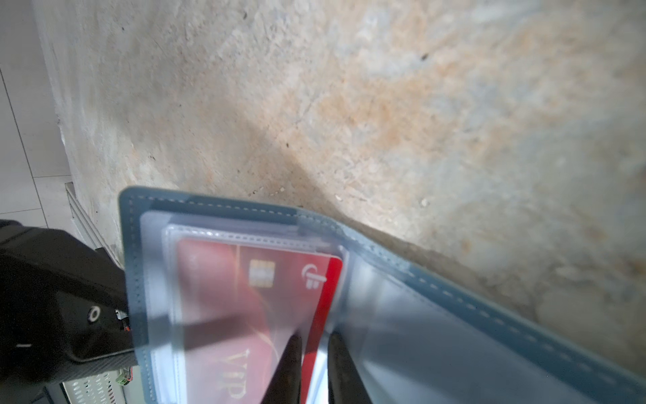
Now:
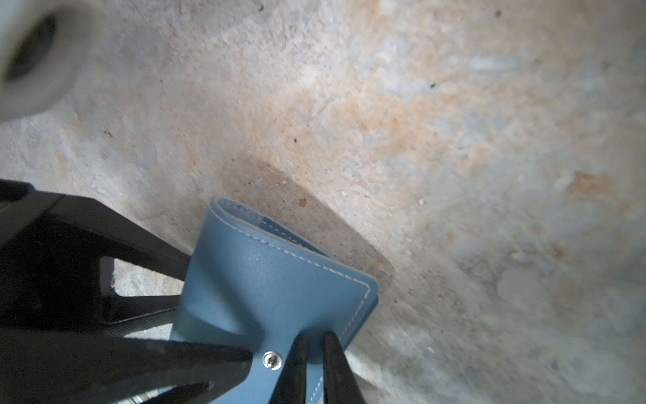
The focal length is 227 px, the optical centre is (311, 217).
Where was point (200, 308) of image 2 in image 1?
moved
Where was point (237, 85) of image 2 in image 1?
[234, 97]
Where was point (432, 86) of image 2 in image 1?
[424, 58]
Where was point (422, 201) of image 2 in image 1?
[425, 202]
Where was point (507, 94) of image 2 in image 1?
[529, 46]
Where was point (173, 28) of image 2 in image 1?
[183, 55]
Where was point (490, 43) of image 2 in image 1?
out of view
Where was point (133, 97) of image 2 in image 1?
[164, 123]
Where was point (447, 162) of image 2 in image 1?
[452, 151]
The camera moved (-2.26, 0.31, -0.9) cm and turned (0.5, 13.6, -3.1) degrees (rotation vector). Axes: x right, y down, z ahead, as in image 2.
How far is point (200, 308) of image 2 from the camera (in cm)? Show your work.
Same point in image 1: it moved, so can't triangulate
Depth ≈ 9.5 cm
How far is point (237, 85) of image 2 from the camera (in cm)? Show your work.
Same point in image 1: (234, 97)
Lens distortion: small, but non-square pixels can throw off triangulation
Depth ≈ 10.3 cm
